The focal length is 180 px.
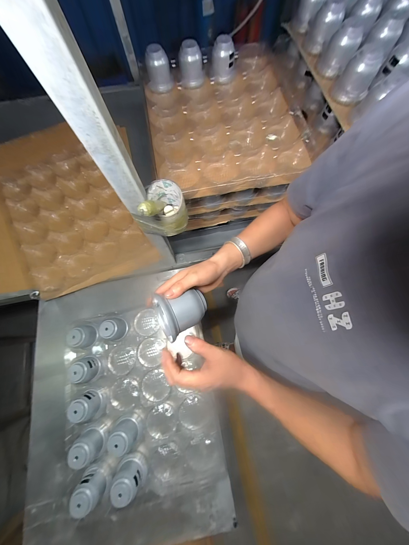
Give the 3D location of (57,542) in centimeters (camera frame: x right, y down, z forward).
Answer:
(-44.3, 81.3, 55.5)

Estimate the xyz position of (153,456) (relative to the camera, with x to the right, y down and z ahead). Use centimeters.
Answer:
(-15.9, 57.7, 58.0)

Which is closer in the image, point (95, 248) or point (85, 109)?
point (85, 109)

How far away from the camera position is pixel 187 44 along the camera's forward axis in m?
0.554

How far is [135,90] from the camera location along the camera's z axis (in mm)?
1013

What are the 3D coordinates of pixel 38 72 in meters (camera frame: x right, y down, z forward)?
(-0.152, -0.183, 0.168)

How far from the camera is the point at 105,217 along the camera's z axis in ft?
2.511

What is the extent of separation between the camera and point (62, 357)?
0.695m

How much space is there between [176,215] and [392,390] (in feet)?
1.255

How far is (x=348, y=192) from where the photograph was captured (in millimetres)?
228

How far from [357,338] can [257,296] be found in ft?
0.708

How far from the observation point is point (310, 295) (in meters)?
0.253

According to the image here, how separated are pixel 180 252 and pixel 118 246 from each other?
0.244m

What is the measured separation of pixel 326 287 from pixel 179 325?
0.224m

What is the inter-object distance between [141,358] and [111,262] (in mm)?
379

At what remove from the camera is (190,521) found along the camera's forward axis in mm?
549

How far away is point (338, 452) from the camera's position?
0.942ft

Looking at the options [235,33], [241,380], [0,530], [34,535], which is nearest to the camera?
[241,380]

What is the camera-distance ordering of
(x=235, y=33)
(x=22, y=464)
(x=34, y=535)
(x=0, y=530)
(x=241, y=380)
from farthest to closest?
(x=235, y=33) > (x=22, y=464) > (x=0, y=530) > (x=34, y=535) > (x=241, y=380)

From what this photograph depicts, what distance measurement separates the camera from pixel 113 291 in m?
0.726

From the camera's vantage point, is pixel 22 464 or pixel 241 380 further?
pixel 22 464

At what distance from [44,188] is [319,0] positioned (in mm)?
1127

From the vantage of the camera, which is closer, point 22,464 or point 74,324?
point 74,324
